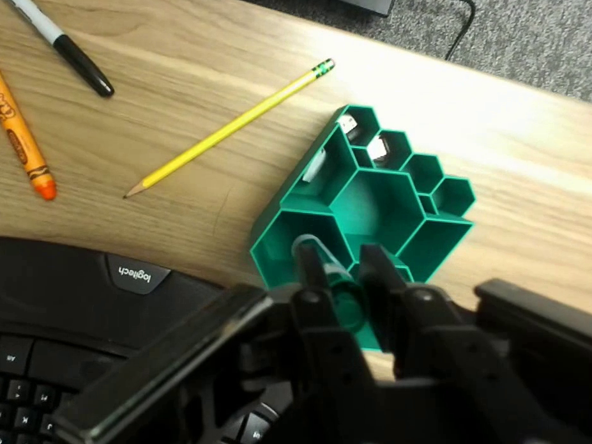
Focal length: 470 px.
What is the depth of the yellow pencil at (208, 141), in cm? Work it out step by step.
True span: about 18.6 cm
Edge pixels: (124, 197), (333, 61)
Span in the image = sqrt((333 - 124)^2 + (197 - 61)^2) = 249 px
Depth = focal length * true span / span in the image = 470 * 18.6 / 249 = 35.1 cm
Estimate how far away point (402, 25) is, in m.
1.034
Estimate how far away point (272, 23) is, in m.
0.338
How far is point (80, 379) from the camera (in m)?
0.337
